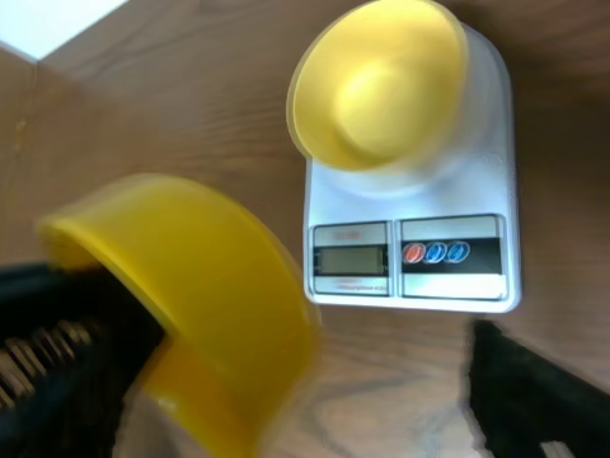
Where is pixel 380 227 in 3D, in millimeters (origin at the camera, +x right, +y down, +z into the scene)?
(55, -1, 309)

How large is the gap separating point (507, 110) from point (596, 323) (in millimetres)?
142

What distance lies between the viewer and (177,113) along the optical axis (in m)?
0.51

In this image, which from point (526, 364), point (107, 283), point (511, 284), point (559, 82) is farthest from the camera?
point (559, 82)

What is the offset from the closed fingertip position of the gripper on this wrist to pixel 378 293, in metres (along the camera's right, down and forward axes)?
(0.060, 0.013, 0.211)

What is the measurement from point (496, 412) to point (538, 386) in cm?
1.4

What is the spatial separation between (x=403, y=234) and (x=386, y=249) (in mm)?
16

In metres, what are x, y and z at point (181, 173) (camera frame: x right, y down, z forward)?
(-0.148, -0.066, 0.481)

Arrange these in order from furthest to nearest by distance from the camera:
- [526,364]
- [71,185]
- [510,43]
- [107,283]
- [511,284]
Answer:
[71,185] > [510,43] > [511,284] > [107,283] > [526,364]

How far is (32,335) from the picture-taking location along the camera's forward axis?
0.09 metres

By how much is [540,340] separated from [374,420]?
125 millimetres

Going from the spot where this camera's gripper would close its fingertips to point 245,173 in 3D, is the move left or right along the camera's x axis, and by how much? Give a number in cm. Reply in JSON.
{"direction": "left", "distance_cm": 5.5}

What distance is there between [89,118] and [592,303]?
26.84 inches

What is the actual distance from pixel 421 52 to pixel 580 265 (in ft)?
0.55

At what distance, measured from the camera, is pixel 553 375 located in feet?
0.24

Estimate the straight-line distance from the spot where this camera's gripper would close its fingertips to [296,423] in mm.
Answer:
271

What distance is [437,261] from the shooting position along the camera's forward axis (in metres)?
0.28

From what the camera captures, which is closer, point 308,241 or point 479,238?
point 479,238

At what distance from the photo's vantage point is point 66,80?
0.72 meters

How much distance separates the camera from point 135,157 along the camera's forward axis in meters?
0.55

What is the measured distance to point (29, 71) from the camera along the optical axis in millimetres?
800

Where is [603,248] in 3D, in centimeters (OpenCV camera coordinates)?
(17.6, 1.2, 25.5)

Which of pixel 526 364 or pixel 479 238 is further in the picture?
pixel 479 238

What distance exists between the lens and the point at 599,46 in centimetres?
27.8

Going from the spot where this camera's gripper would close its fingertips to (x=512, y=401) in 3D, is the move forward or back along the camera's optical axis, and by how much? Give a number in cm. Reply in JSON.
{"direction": "back", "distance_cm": 1.9}

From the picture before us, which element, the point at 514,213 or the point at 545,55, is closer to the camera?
the point at 514,213

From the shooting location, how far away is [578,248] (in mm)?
261
